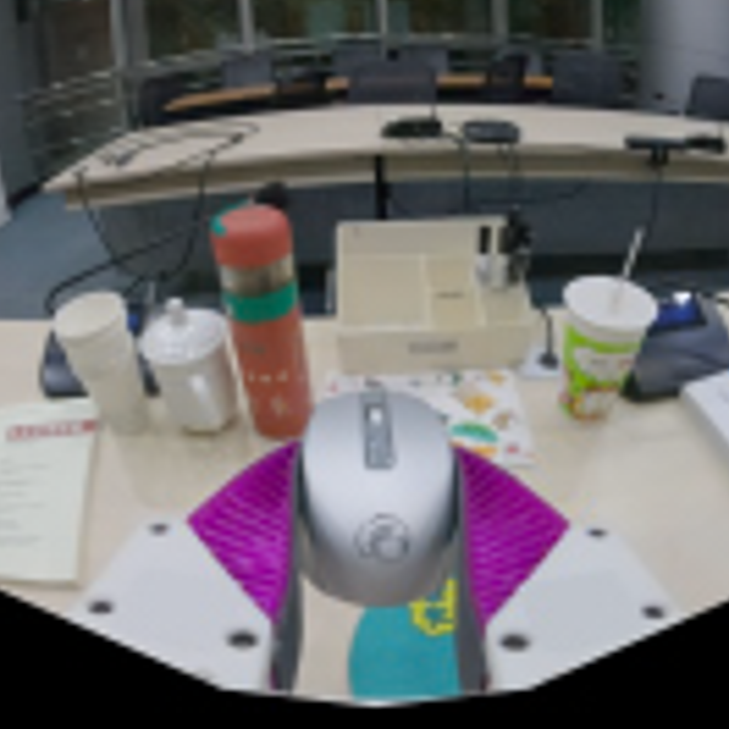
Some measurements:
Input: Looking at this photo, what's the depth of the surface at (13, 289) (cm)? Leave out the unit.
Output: 235.6
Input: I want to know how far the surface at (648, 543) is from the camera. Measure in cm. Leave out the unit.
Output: 34.2
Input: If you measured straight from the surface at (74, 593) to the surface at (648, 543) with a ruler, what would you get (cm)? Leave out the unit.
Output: 48.9
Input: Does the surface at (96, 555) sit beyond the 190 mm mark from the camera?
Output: Yes.
